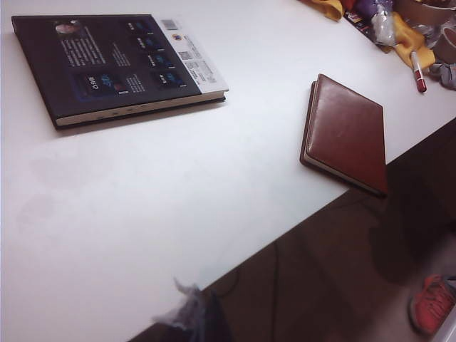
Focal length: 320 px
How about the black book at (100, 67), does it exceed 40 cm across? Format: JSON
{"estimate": false}
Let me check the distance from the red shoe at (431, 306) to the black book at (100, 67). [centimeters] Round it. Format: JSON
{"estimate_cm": 143}
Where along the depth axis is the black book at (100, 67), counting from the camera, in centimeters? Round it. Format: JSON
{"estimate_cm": 42}
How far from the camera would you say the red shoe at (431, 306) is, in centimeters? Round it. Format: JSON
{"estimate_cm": 127}
